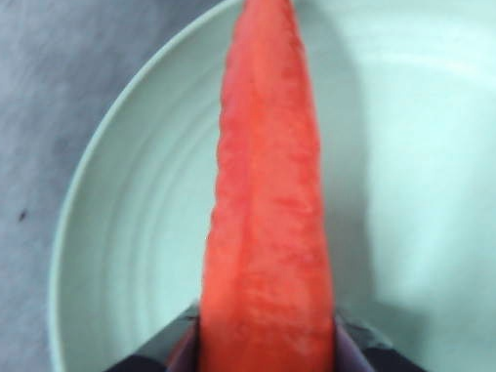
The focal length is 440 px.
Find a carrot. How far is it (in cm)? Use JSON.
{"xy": [267, 242], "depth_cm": 11.2}
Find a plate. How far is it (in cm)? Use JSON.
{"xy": [433, 192], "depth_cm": 14.3}
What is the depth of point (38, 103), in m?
0.206
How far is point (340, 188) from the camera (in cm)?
15.2
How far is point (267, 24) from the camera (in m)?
0.131
